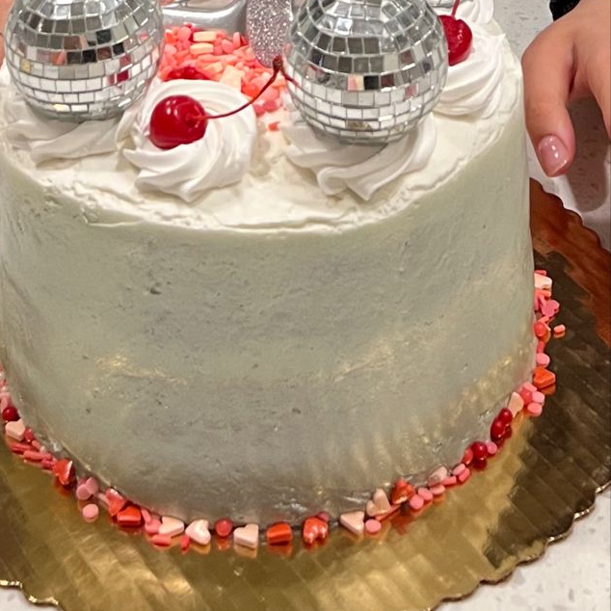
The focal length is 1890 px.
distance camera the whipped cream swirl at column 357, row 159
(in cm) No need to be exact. 57
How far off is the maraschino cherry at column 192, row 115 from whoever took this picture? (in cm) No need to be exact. 58
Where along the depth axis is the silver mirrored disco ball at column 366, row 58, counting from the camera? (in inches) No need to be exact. 22
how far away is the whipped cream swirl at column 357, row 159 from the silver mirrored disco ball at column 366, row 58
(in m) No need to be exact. 0.03
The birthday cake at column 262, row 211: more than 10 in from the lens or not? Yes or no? yes
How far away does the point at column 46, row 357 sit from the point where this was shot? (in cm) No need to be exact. 61
